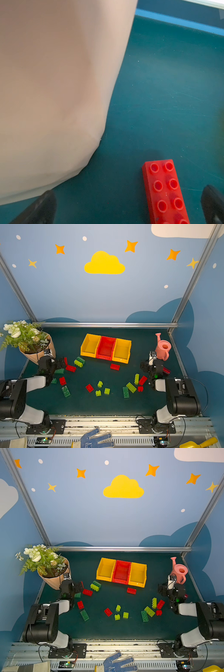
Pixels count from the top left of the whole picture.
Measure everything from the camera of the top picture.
The horizontal offset in the image from the tool tip to the long red brick at (165, 192) is 38 millimeters to the right.
In the gripper's forward direction, the gap from the tips to the long red brick at (165, 192) measures 28 millimeters.
In the gripper's own frame, the long red brick at (165, 192)'s up/down displacement from the approach line is 45 millimeters down.
